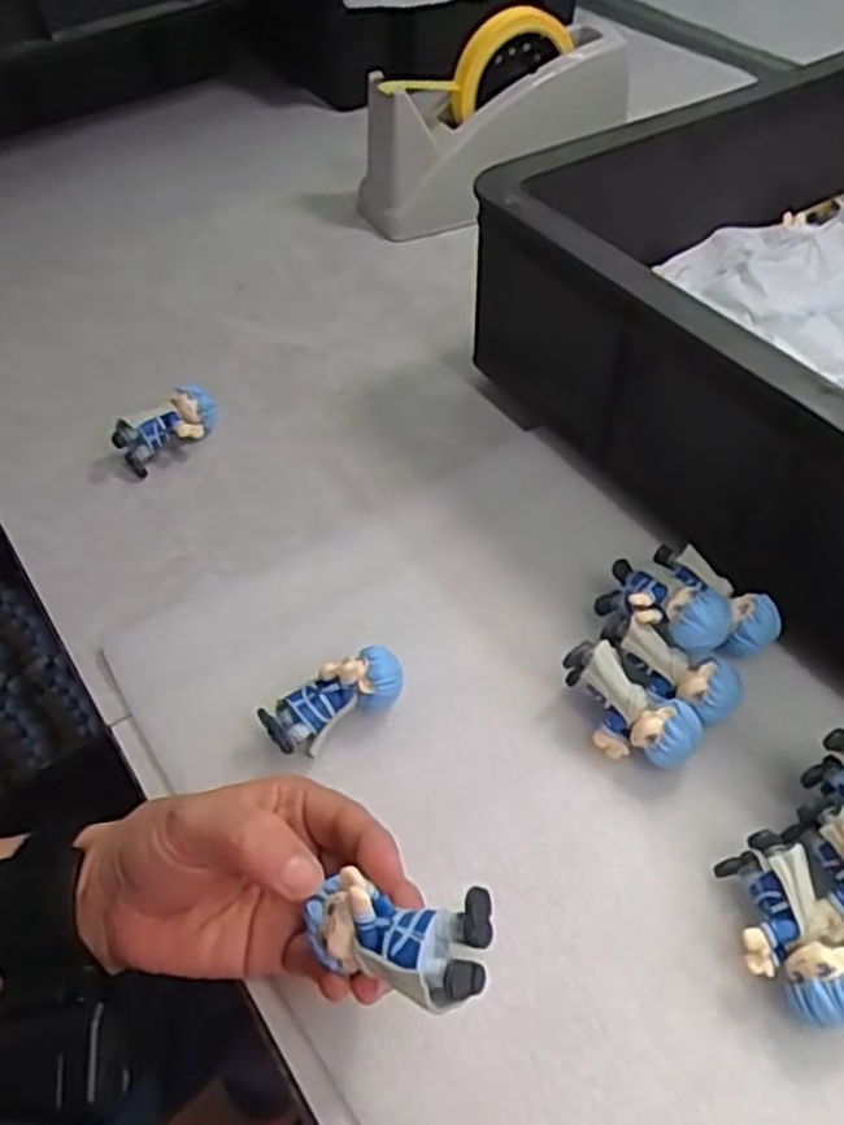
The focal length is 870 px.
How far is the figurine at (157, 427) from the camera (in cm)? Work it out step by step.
Edges: (124, 458), (211, 399)
True size ~ 6.1 cm
Apparent size = sqrt((211 - 124)**2 + (458 - 399)**2) = 105 px
Distance = focal length * true size / apparent size = 870 * 6.1 / 105 = 50.5 cm
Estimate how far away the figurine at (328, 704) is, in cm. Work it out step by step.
Edges: (271, 740), (398, 659)
True size ~ 6.5 cm
Apparent size = sqrt((398 - 271)**2 + (740 - 659)**2) = 151 px
Distance = focal length * true size / apparent size = 870 * 6.5 / 151 = 37.5 cm
